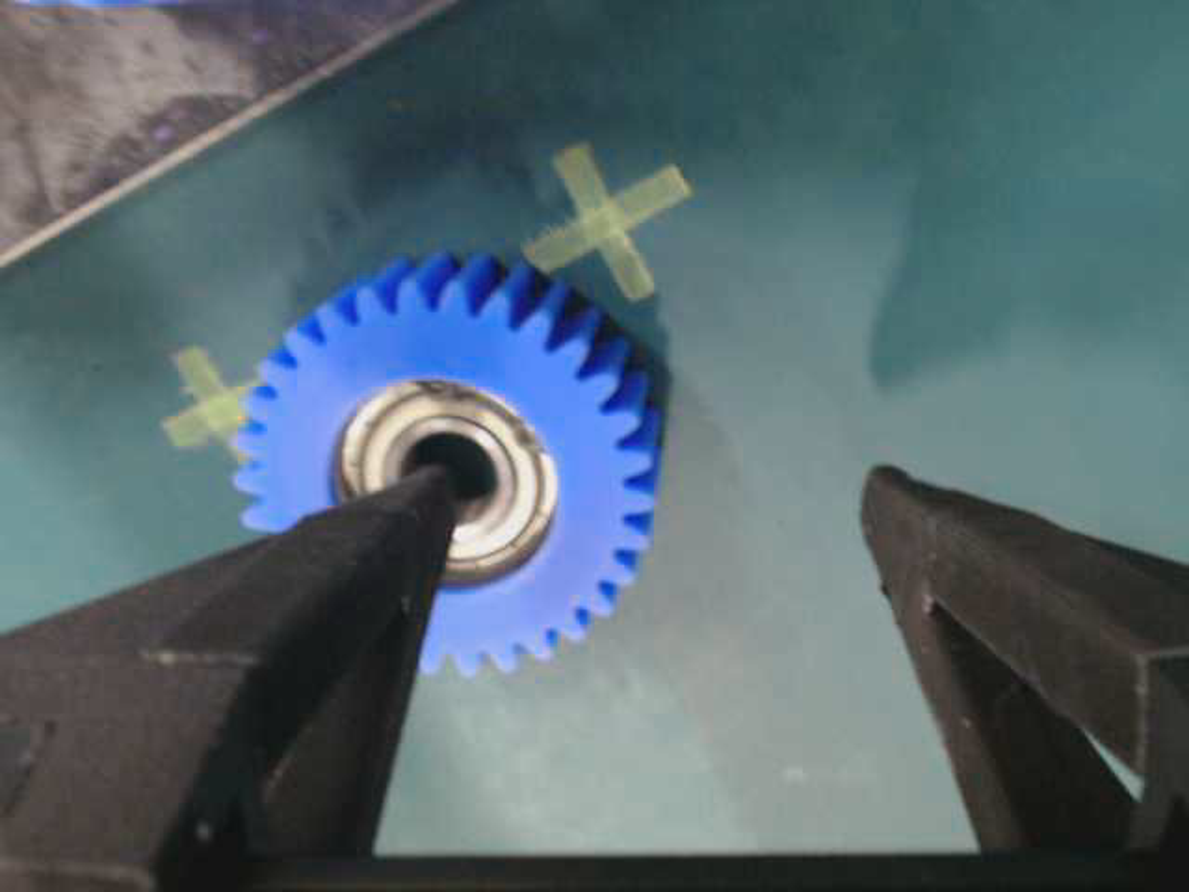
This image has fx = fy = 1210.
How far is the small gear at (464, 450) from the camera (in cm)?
17.7
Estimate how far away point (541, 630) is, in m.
0.183
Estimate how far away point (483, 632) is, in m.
0.184
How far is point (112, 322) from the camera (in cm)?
19.2
